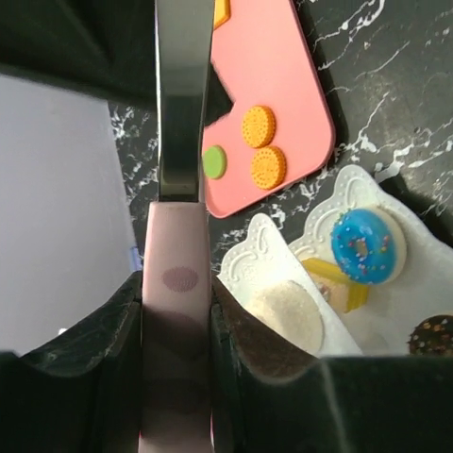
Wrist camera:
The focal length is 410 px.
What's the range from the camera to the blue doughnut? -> 0.334m
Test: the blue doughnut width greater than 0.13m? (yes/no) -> no
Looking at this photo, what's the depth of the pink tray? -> 0.461m
